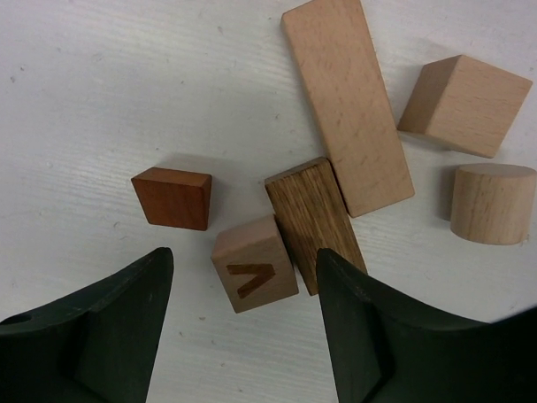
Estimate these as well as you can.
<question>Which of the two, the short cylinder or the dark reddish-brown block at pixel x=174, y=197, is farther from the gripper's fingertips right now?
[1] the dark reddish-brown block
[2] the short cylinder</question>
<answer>2</answer>
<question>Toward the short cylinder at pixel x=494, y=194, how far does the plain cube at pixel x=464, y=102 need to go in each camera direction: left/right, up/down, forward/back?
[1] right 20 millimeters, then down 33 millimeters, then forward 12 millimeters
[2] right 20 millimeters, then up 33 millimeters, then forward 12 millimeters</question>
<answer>1</answer>
